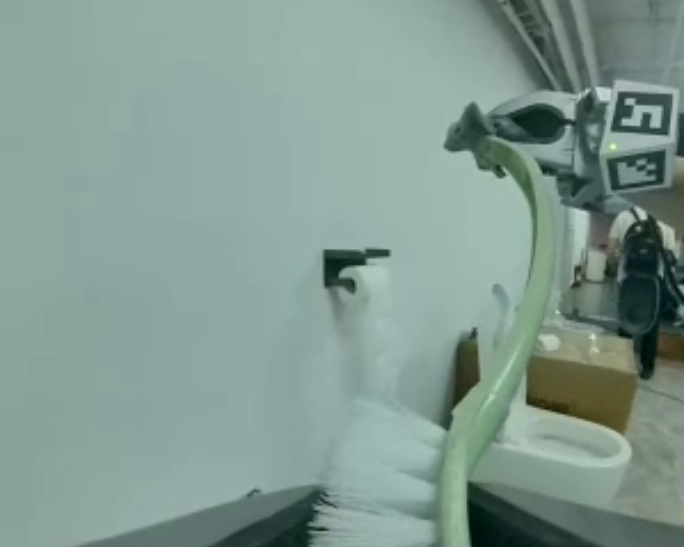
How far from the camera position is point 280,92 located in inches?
29.44

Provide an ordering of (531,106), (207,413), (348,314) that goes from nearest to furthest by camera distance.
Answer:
1. (531,106)
2. (207,413)
3. (348,314)

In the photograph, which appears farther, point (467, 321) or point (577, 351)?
point (467, 321)

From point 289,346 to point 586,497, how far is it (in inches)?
43.91

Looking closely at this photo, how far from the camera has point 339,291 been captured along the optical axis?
2.930 ft

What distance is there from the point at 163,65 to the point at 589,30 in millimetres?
2492

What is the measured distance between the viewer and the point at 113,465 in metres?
0.510

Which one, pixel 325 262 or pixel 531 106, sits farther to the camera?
pixel 325 262

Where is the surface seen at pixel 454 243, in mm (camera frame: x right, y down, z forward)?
(469, -133, 1408)

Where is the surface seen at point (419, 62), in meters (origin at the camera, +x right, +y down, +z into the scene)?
(0.256, -0.760, 1.136)

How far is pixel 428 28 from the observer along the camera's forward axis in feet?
3.835

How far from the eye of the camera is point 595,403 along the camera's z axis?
111.4 centimetres

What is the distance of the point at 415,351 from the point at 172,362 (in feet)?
2.840

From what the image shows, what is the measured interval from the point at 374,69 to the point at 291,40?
30.5 centimetres

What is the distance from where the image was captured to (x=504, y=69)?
5.800 ft

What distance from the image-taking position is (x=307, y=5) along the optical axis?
2.528 ft

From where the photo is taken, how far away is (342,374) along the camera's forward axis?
946 mm

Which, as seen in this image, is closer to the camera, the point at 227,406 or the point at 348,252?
the point at 227,406

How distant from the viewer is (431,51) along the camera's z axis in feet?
3.903

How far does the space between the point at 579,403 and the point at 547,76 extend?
253.2 cm

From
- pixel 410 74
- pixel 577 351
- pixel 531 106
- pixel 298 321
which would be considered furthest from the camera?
pixel 577 351

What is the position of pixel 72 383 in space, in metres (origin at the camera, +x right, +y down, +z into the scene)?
(-0.438, 0.160, 0.474)

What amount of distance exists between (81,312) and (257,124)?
0.488 meters
